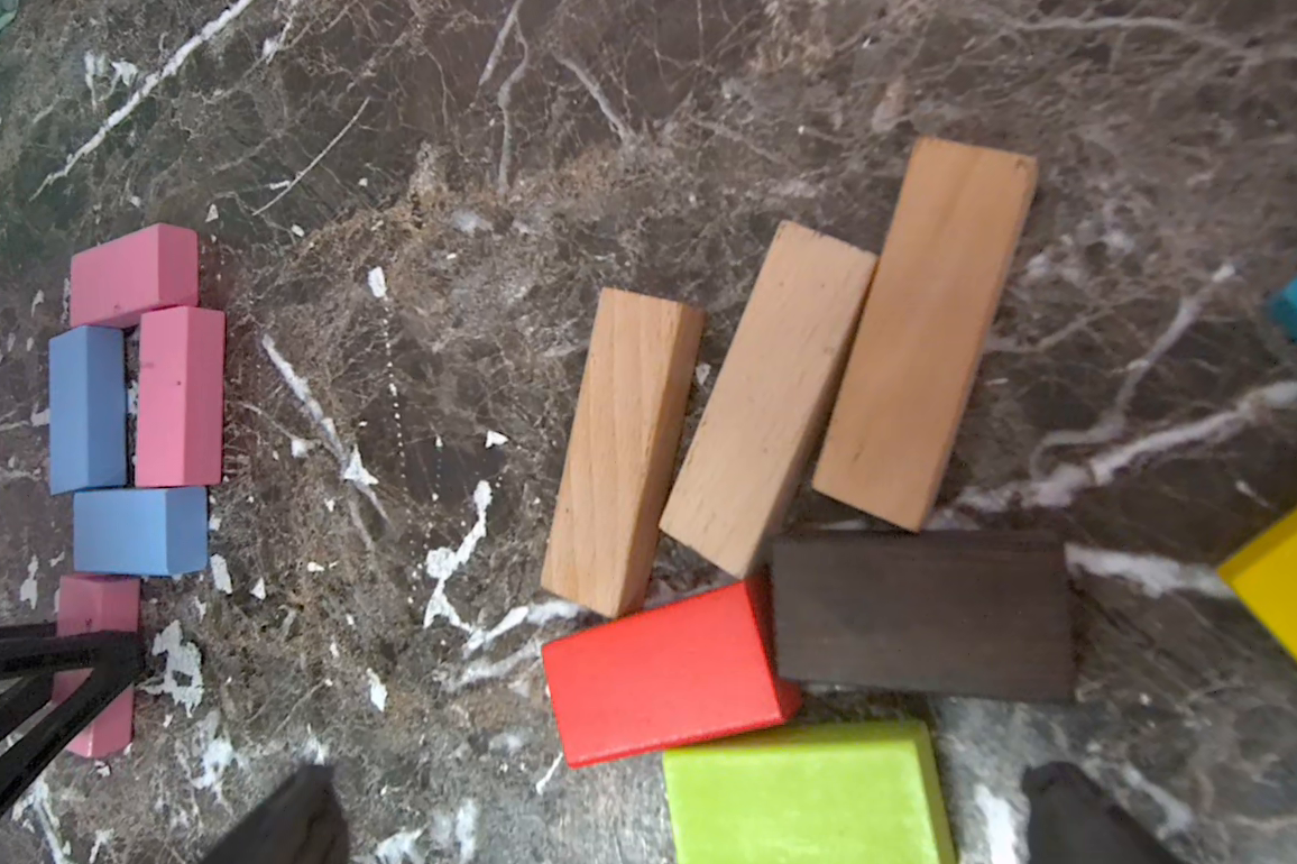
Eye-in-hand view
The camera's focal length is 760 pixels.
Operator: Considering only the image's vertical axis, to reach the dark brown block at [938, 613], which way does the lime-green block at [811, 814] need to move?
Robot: Up
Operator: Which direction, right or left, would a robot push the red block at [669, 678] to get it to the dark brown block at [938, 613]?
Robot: Right
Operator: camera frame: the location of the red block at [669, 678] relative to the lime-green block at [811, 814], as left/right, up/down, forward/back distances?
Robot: Left: 0.031 meters, up: 0.021 meters, forward: 0.016 meters
